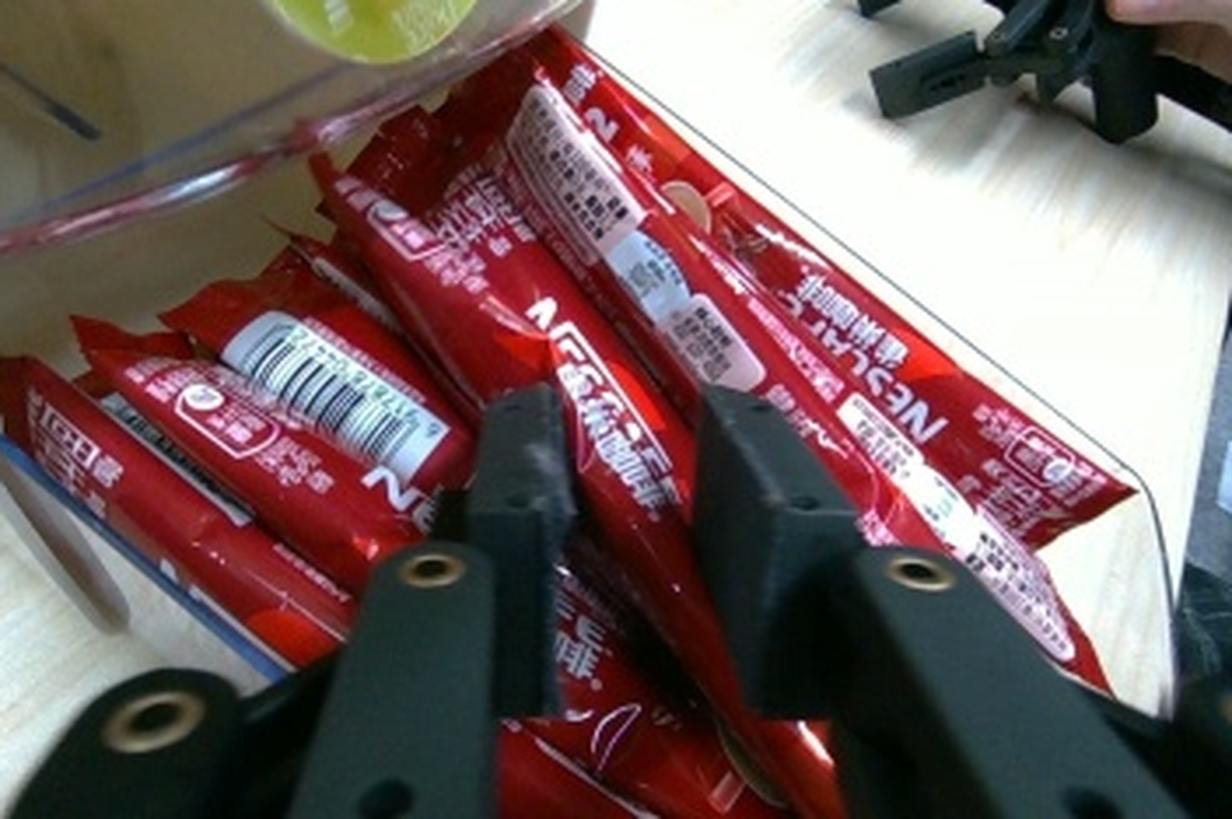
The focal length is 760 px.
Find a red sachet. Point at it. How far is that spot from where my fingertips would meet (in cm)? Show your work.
Where the fingertips would meet: at (625, 449), depth: about 11.4 cm
Red sachet: at (197, 533), depth: about 9.2 cm
Ahead = object depth - fingertip depth = 9.2 - 11.4 = -2.2 cm
Right of the fingertips: about -5.4 cm
Down from the fingertips: about 0.9 cm
Total distance = sqrt(ahead^2 + right^2 + down^2) = sqrt((-2.2)^2 + (-5.4)^2 + 0.9^2) = 5.9 cm
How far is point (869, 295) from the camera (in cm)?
14.3
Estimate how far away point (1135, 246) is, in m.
0.308
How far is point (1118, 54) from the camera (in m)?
0.316
